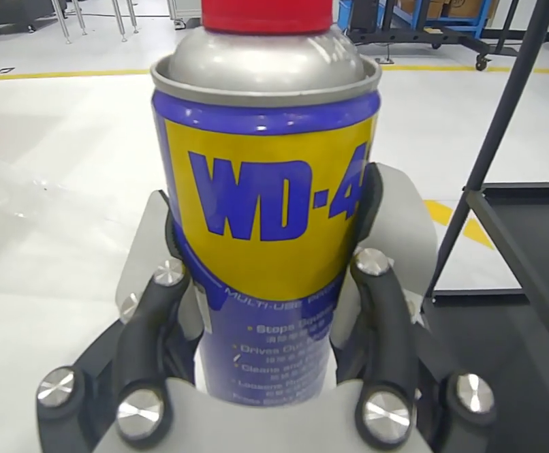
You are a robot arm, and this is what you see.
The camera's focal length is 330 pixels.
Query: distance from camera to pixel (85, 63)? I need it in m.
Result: 2.432 m or so.
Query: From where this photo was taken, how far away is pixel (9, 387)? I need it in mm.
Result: Close to 181 mm.
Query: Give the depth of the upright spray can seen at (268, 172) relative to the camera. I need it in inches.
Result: Looks like 2.9 in.
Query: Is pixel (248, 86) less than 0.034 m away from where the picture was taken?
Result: No
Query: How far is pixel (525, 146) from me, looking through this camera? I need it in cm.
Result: Depth: 139.2 cm.
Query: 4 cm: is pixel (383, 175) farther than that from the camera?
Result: Yes
